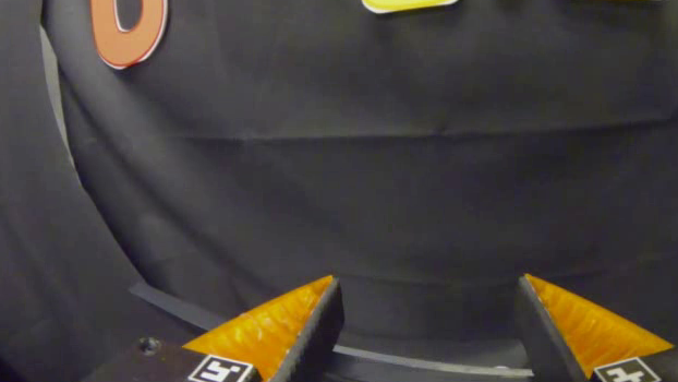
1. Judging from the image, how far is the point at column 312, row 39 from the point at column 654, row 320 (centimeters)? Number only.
91.6
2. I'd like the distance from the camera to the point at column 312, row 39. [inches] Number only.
16.1
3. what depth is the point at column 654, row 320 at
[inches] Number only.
19.3
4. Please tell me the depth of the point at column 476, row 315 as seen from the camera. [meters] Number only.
0.630
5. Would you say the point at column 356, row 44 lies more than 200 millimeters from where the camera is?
yes
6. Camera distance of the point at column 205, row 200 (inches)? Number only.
27.7
